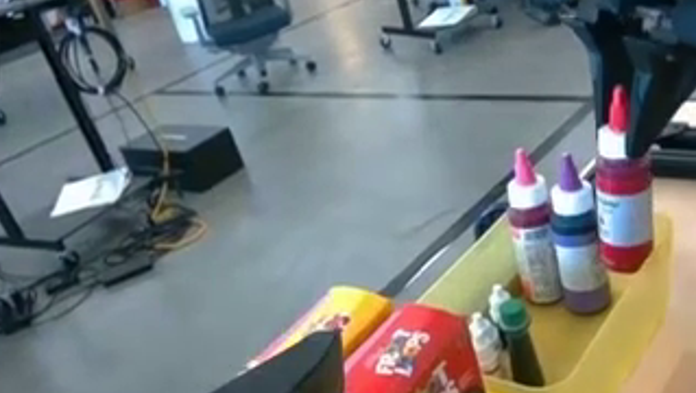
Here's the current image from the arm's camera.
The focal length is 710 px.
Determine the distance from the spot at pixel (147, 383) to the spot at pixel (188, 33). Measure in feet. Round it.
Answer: 13 feet
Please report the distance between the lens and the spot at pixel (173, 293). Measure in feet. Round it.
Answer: 9 feet
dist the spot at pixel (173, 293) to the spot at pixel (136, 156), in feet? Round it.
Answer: 4 feet
